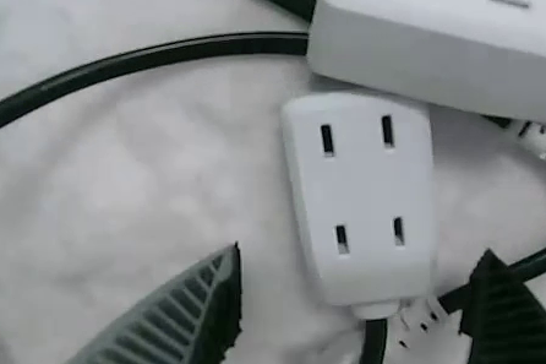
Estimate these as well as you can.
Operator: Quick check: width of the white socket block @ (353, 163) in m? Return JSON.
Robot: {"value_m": 0.027}
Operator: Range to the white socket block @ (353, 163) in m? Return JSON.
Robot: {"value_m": 0.107}
